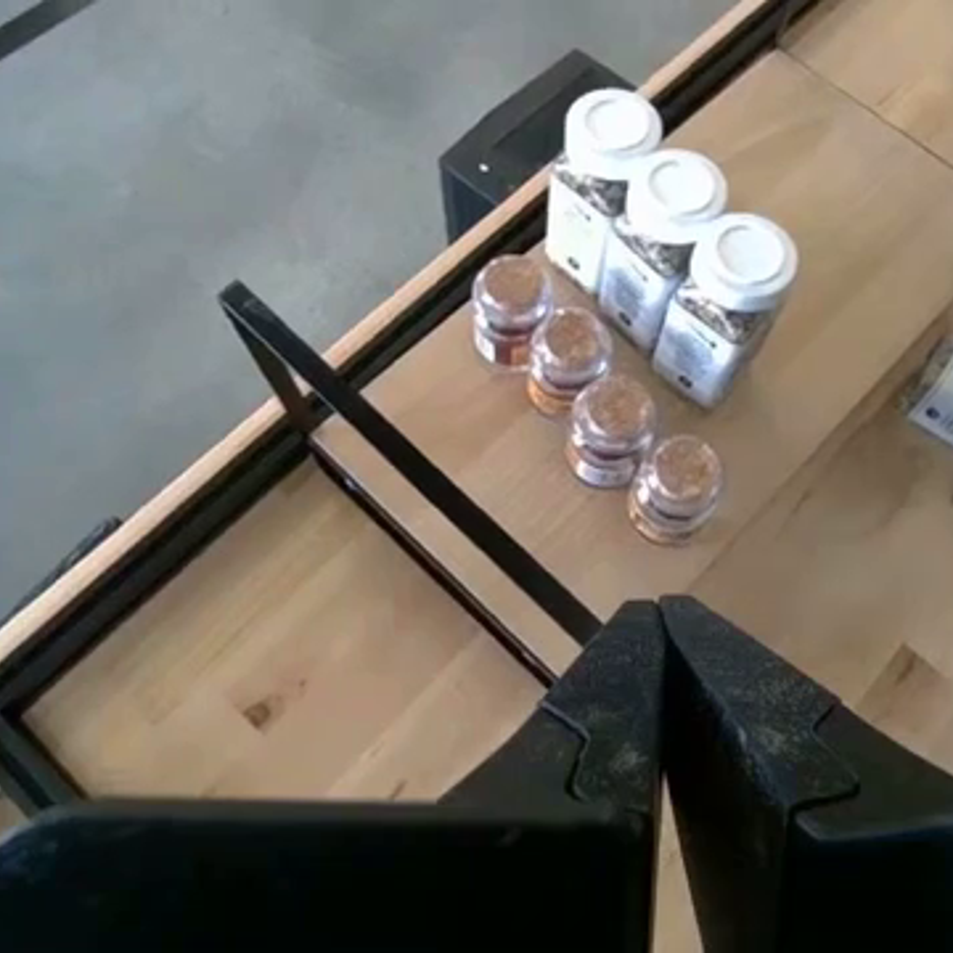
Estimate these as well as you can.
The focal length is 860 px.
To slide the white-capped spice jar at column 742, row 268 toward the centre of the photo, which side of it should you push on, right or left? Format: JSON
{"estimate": "right"}
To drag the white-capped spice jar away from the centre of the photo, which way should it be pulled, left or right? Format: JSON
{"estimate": "right"}
